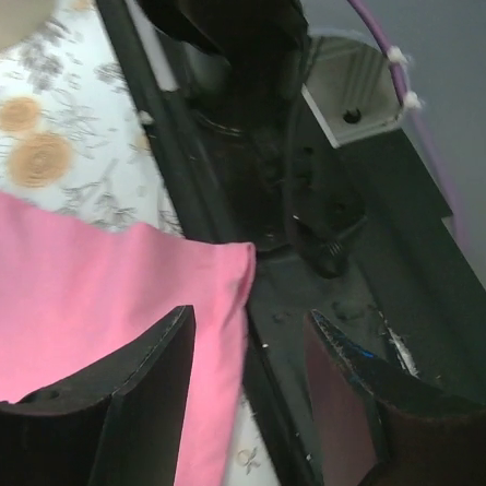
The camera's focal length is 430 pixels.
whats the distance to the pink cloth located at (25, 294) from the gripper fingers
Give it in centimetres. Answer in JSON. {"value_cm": 13.8}
